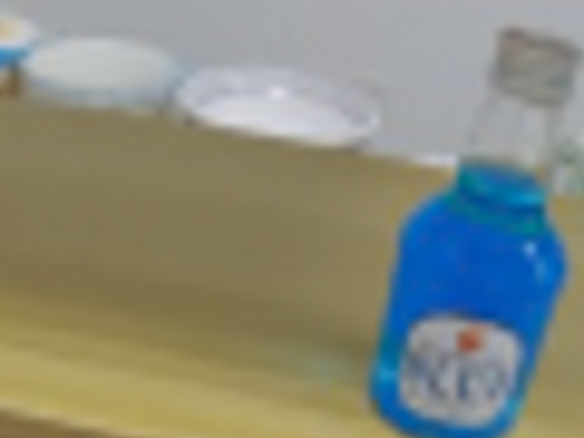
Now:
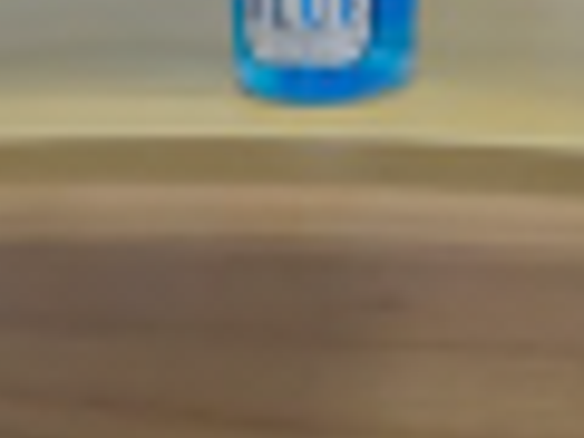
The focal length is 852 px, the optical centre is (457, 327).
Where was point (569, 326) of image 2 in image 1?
out of view
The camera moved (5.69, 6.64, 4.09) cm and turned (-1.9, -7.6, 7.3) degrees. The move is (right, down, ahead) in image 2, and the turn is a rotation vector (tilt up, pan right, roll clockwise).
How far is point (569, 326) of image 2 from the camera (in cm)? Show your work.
Same point in image 1: out of view, so can't triangulate
Depth ≈ 38.9 cm
